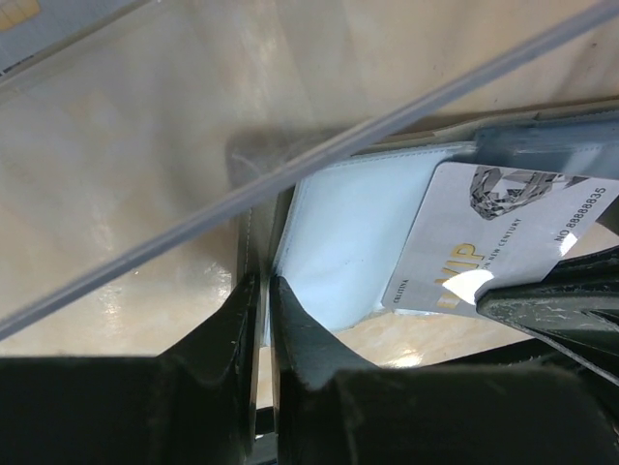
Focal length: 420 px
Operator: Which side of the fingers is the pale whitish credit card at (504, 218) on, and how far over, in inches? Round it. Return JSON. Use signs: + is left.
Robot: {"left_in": -3}
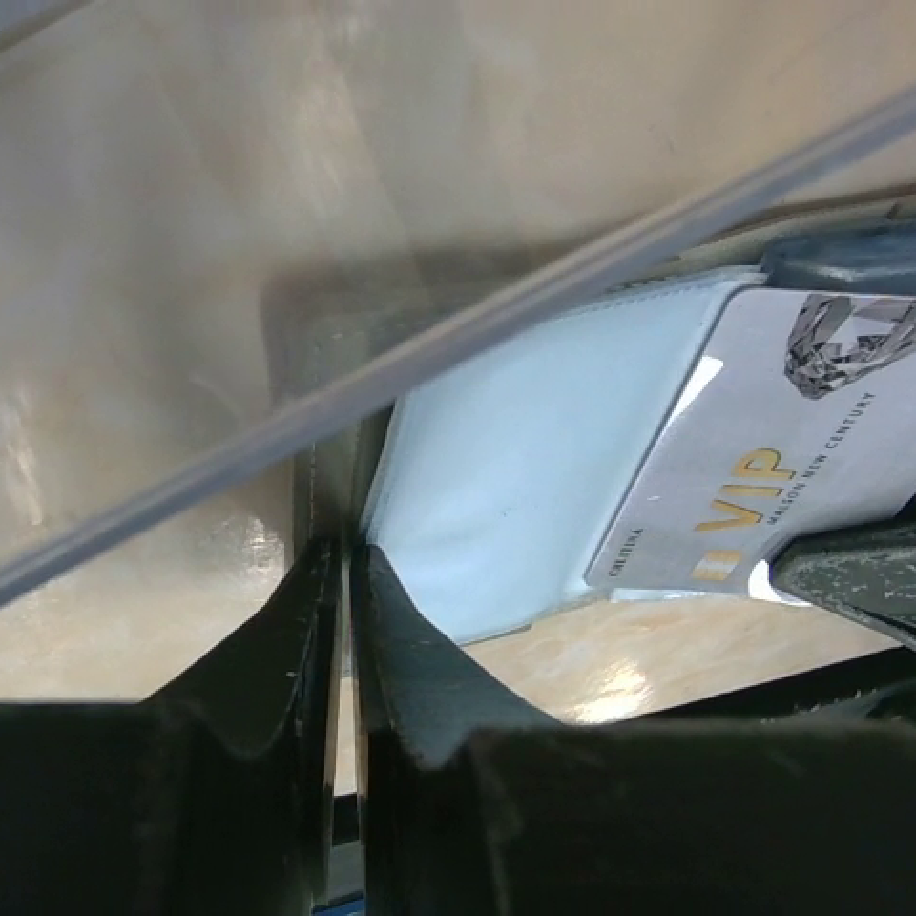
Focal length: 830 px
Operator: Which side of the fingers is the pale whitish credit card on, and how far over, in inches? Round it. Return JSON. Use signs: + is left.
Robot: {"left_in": -3}
